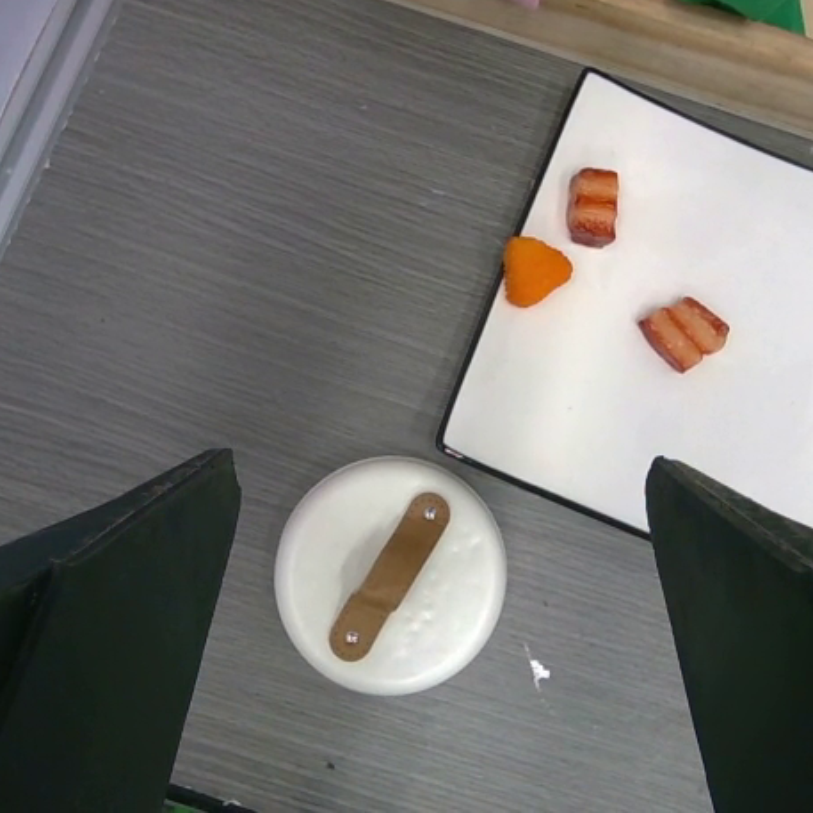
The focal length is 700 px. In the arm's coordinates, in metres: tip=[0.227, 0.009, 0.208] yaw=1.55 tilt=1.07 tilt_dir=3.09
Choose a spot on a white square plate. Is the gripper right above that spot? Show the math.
White square plate: at (771, 404)
Going straight down, the gripper lands at: (414, 494)
Error right in the picture ≈ 0.179 m
Error up in the picture ≈ 0.048 m
Picture right, in the arm's axes = (cos(yaw), sin(yaw)) = (cos(1.55), sin(1.55)) = (0.021, 1.000)
Picture up, in the arm's axes = (-sin(yaw), cos(yaw)) = (-1.000, 0.021)
Move = error right × picture right + error up × picture up = 0.179 × (0.021, 1.000) + 0.048 × (-1.000, 0.021) = (-0.044, 0.180) m
New position = tip + move = (0.227, 0.009) + (-0.044, 0.180) = (0.183, 0.189) m
Distance to move = √((-0.044)² + 0.180²) = 0.185 m
Lined up (within 0.02 m)? 0.185 ≥ 0.02, so no
